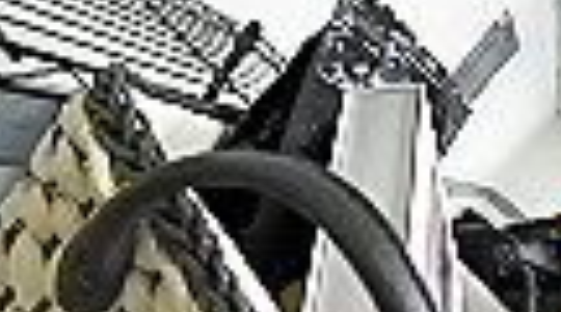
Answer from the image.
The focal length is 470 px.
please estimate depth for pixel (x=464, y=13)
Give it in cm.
about 149.5 centimeters
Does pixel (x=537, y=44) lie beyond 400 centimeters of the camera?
no
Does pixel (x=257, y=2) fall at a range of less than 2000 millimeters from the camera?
yes
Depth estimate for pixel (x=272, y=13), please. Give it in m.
about 0.977 meters
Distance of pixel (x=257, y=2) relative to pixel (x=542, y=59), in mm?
about 2148 millimeters
